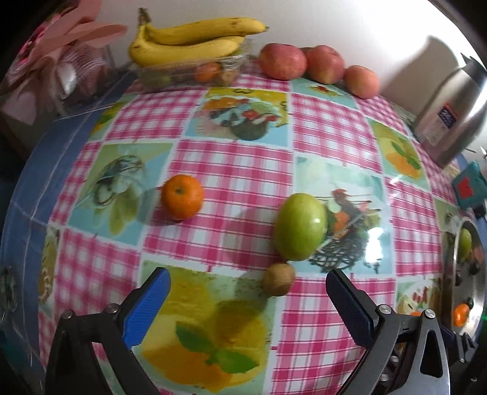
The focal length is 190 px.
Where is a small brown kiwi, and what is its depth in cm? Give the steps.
Pixel: (278, 279)
Edge pixels: (262, 279), (294, 279)
Apparent span = 294 − 262 = 32 px
Physical span ≈ 2.2 cm
Distance from the camera = focal length × physical span / apparent span = 190 × 2.2 / 32 = 13.1 cm
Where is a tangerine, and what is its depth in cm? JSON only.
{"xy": [181, 194], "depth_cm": 13.3}
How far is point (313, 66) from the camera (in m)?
0.23
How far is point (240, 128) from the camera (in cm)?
19.2
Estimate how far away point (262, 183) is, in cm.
17.0
